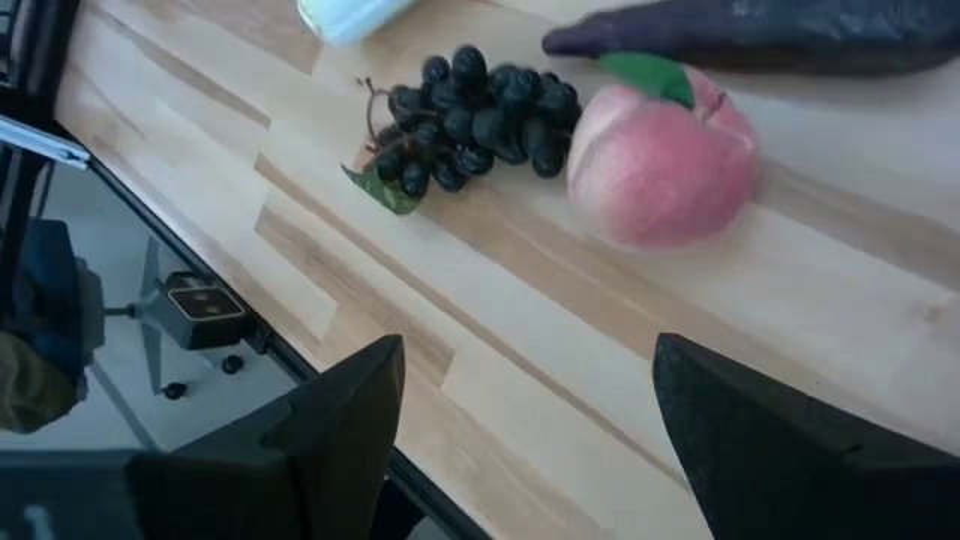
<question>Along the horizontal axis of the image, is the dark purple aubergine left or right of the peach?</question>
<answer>right</answer>
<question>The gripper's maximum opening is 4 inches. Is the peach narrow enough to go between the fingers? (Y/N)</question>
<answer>Y</answer>
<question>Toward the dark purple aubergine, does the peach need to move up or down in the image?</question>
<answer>up</answer>
